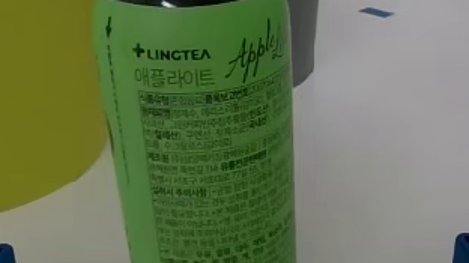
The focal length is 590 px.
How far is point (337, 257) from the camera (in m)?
0.302
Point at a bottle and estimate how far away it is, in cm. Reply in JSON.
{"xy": [193, 50], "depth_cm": 16.3}
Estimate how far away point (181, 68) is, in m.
0.165
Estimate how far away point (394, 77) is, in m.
0.510
